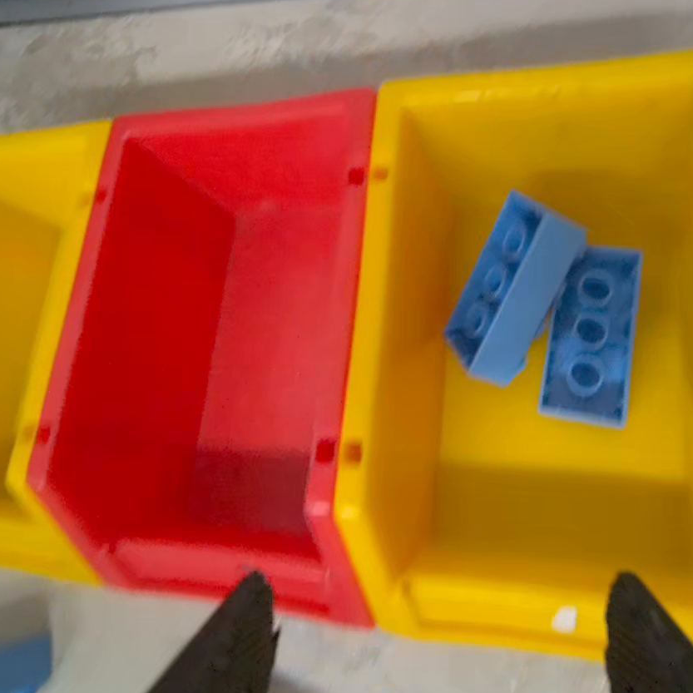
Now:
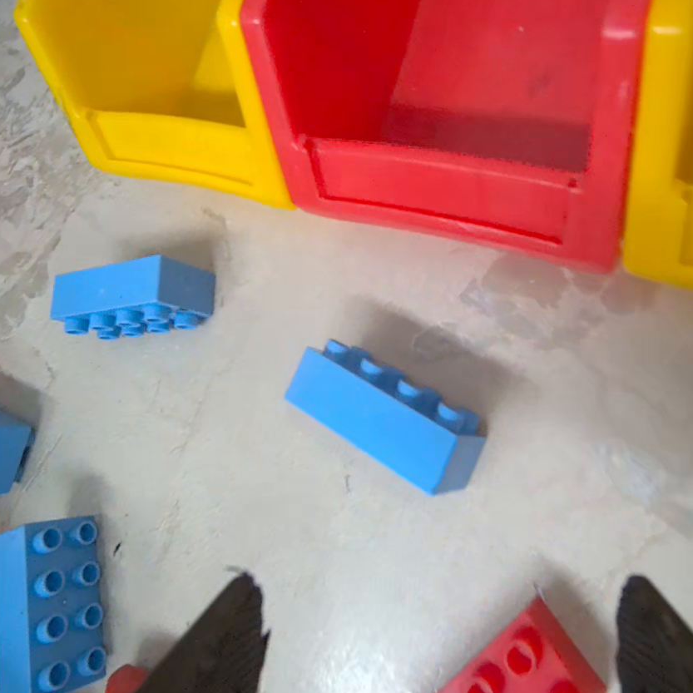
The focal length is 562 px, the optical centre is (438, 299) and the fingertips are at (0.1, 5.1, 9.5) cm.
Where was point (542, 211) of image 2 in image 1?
[312, 592]
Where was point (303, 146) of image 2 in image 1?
[107, 552]
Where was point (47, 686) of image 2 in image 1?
out of view
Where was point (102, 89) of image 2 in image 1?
out of view
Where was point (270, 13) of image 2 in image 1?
[55, 472]
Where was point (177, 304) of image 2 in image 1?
[10, 688]
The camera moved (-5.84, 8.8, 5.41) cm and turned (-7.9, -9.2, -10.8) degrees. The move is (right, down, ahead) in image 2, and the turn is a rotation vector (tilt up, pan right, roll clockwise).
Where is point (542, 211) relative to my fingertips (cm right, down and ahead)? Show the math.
In image 1: (312, 592)
Lens distortion: small, but non-square pixels can throw off triangulation
Depth ≈ 17.0 cm
Right of the camera ≈ 3.2 cm
Down from the camera ≈ -2.5 cm
From the fingertips = (right, down, depth) - fingertips = (3.2, -2.5, 17.0) - (0.1, 5.1, 9.5) = (3.1, -7.6, 7.5) cm
Between the fingers? no
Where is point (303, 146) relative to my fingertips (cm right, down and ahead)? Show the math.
In image 1: (107, 552)
Lens distortion: small, but non-square pixels can throw off triangulation
Depth ≈ 19.5 cm
Right of the camera ≈ -4.7 cm
Down from the camera ≈ -5.0 cm
From the fingertips = (right, down, depth) - fingertips = (-4.7, -5.0, 19.5) - (0.1, 5.1, 9.5) = (-4.8, -10.1, 10.0) cm
Between the fingers? no
